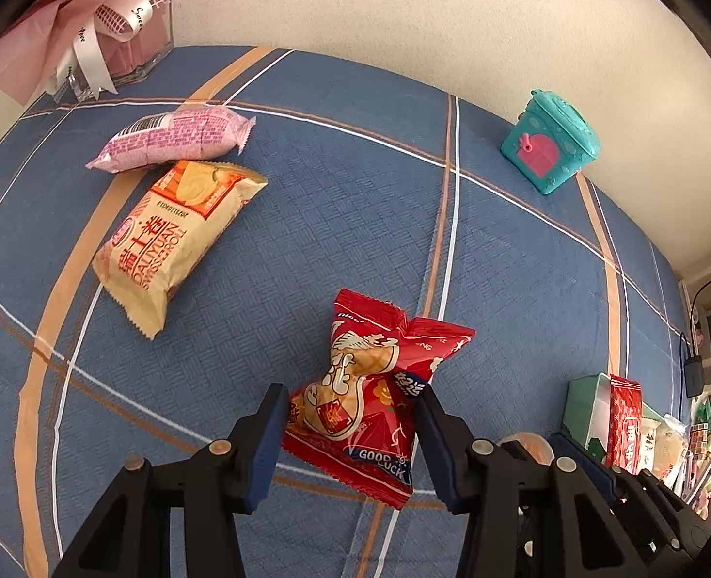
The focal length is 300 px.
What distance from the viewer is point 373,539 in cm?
11.3

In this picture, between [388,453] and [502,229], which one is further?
[502,229]

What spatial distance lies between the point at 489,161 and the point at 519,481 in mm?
261

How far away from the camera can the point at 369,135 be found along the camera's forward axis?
21.1cm

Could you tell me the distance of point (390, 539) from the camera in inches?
4.50

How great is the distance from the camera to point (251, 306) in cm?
14.5

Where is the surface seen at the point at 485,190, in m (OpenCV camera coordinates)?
(0.105, -0.081, 0.218)

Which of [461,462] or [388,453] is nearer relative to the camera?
[461,462]

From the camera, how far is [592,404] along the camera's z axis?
14.0 cm

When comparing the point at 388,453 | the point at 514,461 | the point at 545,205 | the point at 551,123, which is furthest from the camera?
the point at 545,205

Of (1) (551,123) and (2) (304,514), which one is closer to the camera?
(2) (304,514)

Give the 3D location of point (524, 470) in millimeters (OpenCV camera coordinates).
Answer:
(48, 50, 62)

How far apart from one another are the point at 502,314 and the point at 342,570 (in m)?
0.180

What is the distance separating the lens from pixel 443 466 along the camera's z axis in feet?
0.233

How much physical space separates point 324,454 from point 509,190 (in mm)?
249

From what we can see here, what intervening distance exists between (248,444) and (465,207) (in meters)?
0.200

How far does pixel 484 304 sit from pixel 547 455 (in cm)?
10.2

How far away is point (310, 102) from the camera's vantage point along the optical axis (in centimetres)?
21.7

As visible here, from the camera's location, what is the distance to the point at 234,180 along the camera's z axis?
0.472 feet

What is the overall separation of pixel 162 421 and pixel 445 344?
0.445 ft

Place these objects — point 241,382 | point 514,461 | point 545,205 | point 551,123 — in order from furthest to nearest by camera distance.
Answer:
1. point 545,205
2. point 551,123
3. point 241,382
4. point 514,461

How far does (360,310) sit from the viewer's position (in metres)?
0.129

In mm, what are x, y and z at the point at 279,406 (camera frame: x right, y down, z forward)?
(-27, 41, 98)
